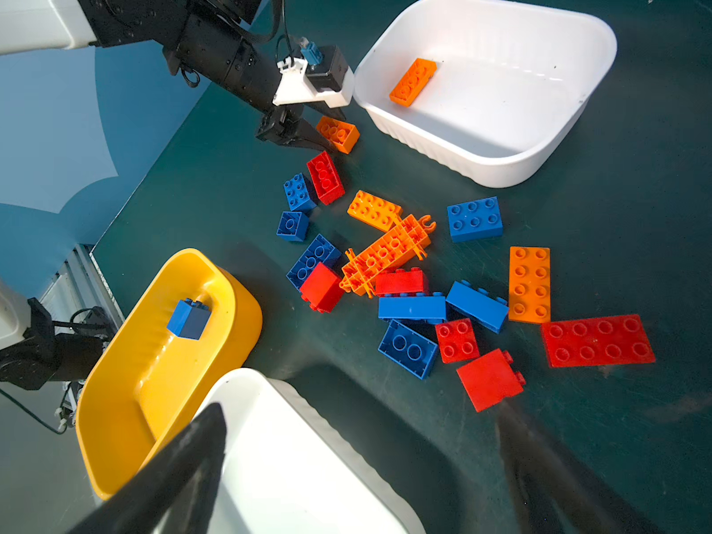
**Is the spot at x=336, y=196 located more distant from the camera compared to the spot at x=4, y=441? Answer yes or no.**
No

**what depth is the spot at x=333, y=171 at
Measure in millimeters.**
385mm

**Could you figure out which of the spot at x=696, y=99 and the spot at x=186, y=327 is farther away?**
The spot at x=186, y=327

